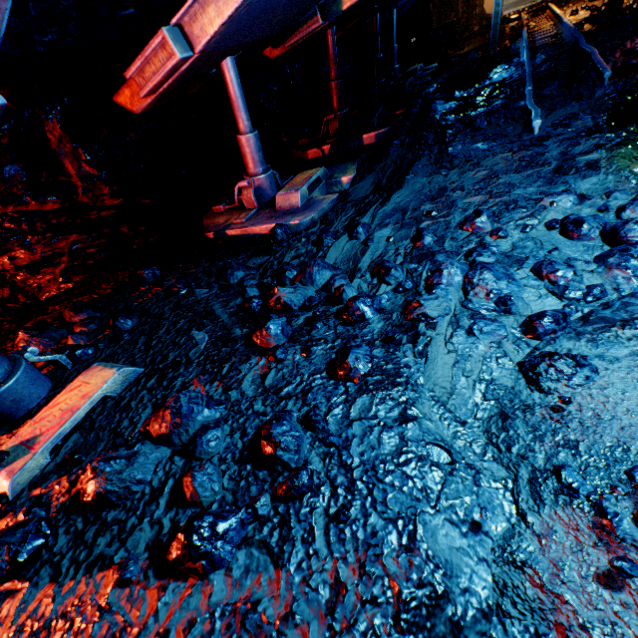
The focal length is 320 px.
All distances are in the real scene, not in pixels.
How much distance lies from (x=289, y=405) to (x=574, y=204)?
2557 millimetres

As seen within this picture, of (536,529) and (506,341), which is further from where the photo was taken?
(506,341)

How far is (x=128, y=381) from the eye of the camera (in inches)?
80.5

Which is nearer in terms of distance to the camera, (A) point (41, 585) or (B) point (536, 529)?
(B) point (536, 529)

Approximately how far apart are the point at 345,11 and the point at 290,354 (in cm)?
509

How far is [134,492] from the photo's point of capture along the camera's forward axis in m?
1.42

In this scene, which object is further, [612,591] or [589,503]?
[589,503]

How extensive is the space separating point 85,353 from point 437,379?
251cm

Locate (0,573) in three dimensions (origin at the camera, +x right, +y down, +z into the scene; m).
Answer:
(-1.22, 0.98, 1.23)

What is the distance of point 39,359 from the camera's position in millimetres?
2201

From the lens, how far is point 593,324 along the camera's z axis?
1598 millimetres

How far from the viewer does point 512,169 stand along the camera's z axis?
3.12 m

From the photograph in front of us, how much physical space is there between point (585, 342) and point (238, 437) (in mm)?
1718

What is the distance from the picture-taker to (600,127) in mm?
3348

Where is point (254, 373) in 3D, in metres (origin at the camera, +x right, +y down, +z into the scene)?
(-0.38, 0.32, 1.87)

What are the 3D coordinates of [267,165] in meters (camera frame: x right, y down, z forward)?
(-0.68, -2.02, 4.22)

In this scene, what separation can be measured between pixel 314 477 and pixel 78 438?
1.40m

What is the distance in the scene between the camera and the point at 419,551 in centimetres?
103

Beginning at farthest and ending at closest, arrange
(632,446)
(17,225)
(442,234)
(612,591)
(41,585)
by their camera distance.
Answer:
(17,225) → (442,234) → (41,585) → (632,446) → (612,591)

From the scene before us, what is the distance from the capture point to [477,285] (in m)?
1.96

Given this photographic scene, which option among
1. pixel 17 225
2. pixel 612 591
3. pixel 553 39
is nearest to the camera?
pixel 612 591

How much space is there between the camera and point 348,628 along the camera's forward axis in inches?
36.8

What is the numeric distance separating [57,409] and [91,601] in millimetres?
1154
